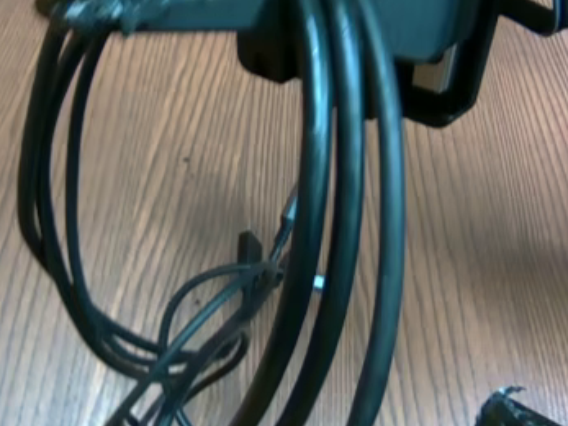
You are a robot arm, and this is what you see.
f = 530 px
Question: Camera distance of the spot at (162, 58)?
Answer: 47.4 centimetres

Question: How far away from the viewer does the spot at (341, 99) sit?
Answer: 9.3 centimetres

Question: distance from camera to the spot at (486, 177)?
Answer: 44.5 centimetres

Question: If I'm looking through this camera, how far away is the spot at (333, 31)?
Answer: 9.4 centimetres

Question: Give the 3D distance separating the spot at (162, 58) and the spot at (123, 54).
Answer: 3.6 centimetres

